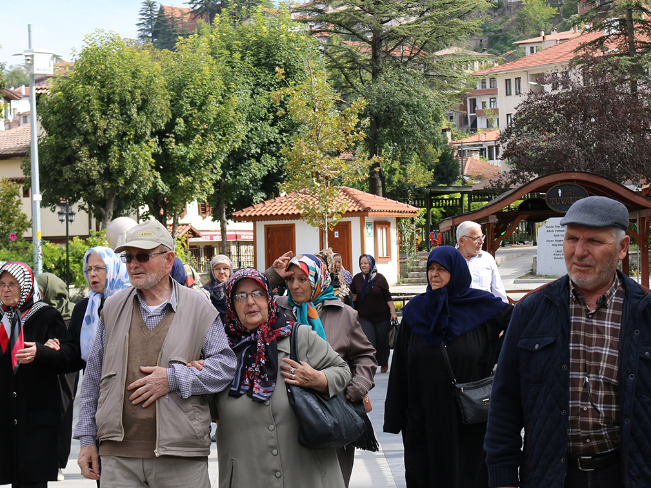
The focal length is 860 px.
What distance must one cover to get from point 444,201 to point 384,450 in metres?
41.7

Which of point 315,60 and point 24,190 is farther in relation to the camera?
point 24,190

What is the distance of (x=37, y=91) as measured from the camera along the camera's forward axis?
164 feet

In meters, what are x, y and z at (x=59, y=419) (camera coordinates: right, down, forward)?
(-1.73, 1.14, 5.63)

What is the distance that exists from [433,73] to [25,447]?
40162mm

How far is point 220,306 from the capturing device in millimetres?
8968

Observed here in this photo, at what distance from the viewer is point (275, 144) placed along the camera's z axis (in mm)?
40921

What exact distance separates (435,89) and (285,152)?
16.2 metres

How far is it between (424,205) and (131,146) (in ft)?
67.4

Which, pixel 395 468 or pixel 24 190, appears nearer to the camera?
pixel 395 468

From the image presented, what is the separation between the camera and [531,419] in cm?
320

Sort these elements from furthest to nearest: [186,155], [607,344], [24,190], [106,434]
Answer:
[24,190] > [186,155] > [106,434] > [607,344]

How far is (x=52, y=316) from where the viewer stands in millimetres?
5604

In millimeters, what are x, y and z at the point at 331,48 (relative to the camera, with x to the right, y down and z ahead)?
(293, -9950, 43283)

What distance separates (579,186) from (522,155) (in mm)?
23867

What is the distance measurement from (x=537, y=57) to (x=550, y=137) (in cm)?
4224

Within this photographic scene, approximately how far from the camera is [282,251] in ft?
121

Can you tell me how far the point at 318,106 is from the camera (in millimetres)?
29112

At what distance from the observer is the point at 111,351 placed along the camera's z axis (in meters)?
4.12

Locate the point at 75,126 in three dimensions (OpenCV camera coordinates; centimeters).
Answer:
(-1023, -481, 3506)

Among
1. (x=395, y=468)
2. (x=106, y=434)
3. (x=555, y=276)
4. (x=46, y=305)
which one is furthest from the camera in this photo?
(x=555, y=276)

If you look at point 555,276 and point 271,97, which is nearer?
point 555,276

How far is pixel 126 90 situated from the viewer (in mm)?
34862
